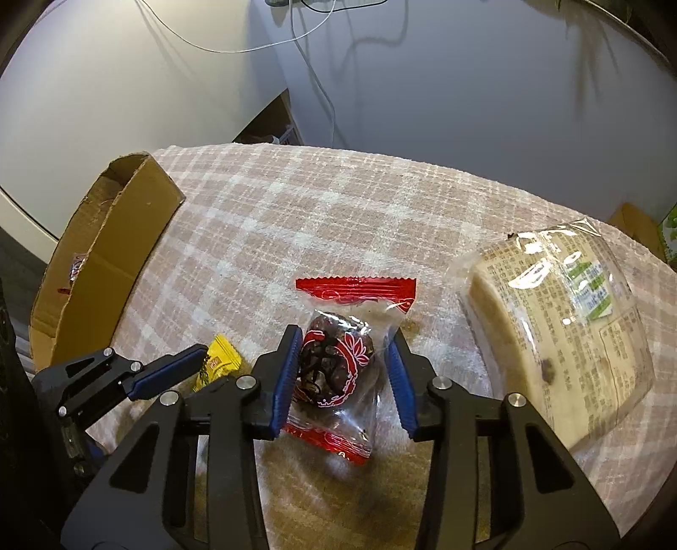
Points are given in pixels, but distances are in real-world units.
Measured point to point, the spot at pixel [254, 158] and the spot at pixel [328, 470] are 25.0 centimetres apart.
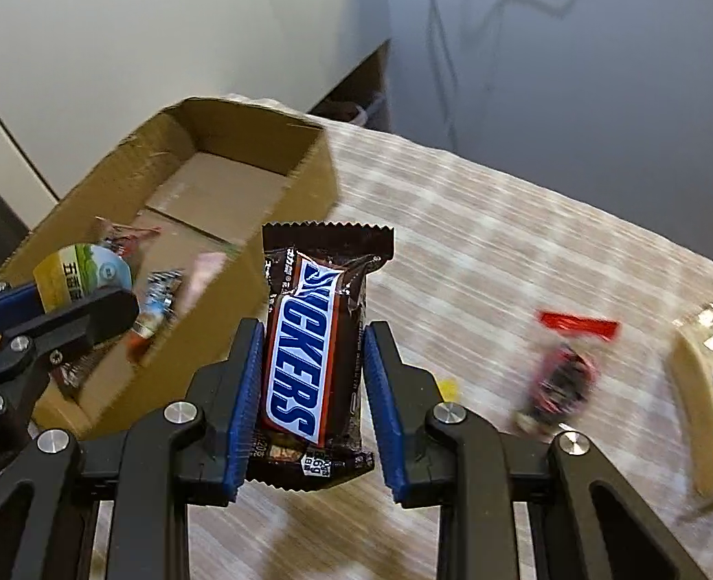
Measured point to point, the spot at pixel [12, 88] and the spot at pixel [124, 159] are 12.4 centimetres apart.
